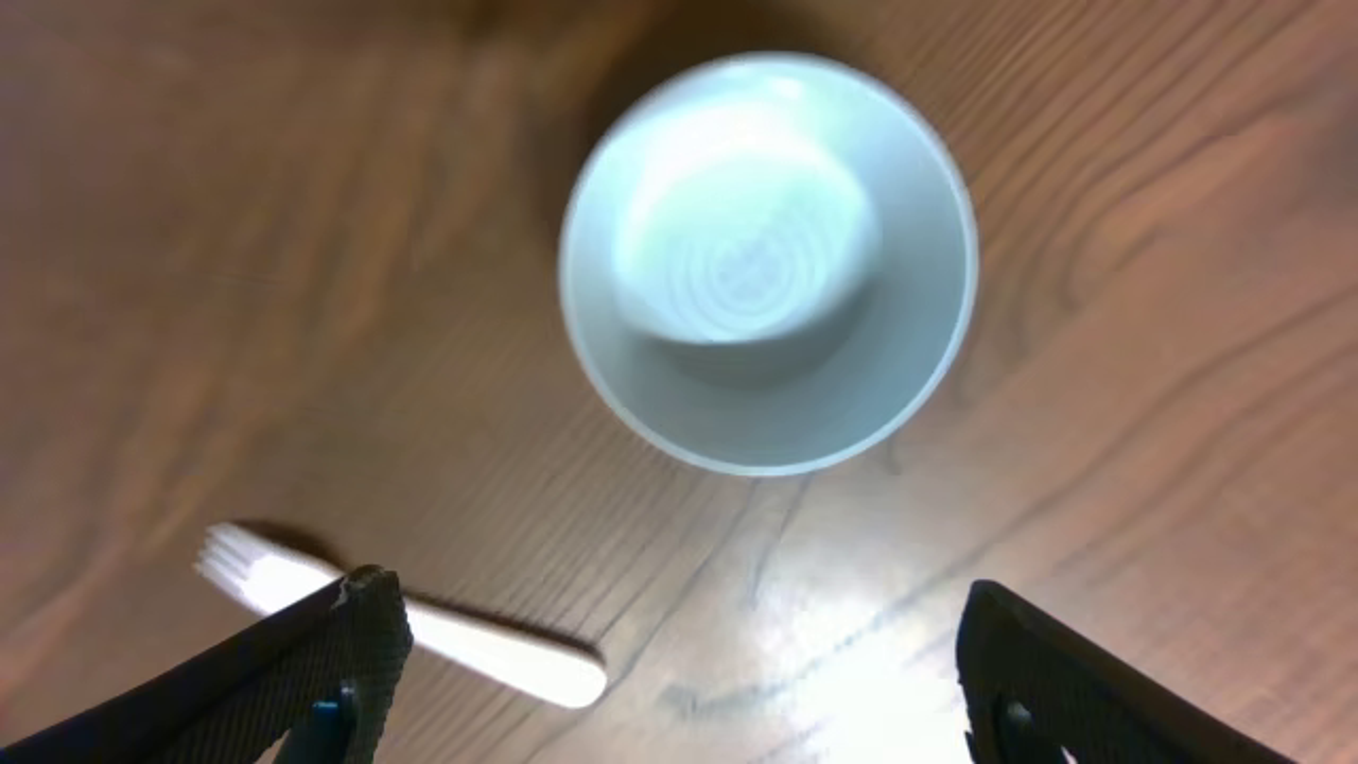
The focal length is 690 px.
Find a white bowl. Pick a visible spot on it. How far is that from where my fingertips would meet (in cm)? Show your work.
Where the fingertips would meet: at (671, 632), depth ≈ 9.5 cm
White bowl: at (771, 226), depth ≈ 24.0 cm
Forward = object depth - fingertip depth = 24.0 - 9.5 = 14.5 cm
Right of the fingertips ≈ 3.4 cm
Down from the fingertips ≈ -8.8 cm
Distance = √(forward² + right² + down²) = √(14.5² + 3.4² + (-8.8)²) = 17.3 cm
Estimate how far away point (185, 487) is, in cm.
25.4
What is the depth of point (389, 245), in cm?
24.0
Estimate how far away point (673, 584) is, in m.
0.27
